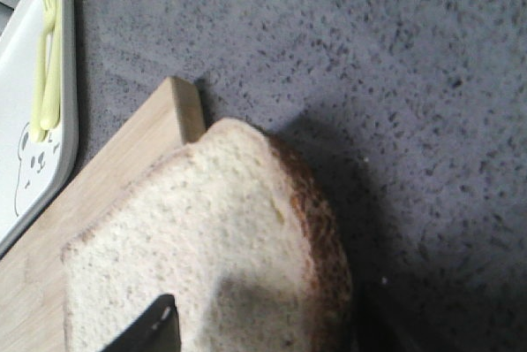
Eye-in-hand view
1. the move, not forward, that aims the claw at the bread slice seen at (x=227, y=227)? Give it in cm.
Slide 1.4 centimetres to the left and 1.7 centimetres up.
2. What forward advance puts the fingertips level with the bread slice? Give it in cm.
About 2.3 centimetres, forward only.
